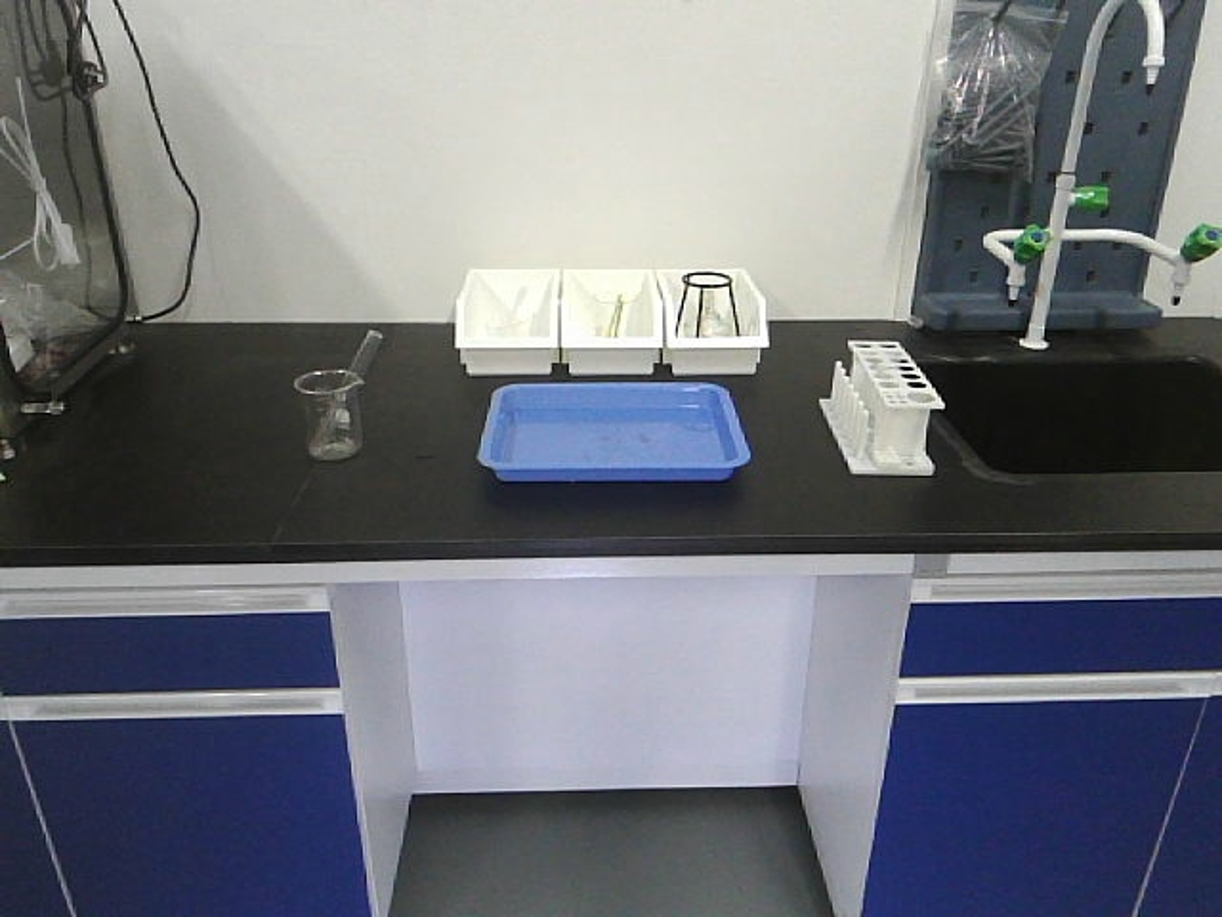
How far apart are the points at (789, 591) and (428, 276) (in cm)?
81.2
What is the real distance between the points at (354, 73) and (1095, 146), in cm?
123.0
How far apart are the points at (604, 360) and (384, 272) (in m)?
0.47
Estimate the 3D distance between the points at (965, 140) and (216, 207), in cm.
124.7
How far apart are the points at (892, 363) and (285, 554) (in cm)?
79.5
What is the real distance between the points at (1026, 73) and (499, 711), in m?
1.34
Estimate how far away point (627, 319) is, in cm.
156.4
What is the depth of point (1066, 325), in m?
1.60
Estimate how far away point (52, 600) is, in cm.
107.0
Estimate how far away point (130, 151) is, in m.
1.56
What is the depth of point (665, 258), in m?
1.64
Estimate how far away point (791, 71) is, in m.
1.53
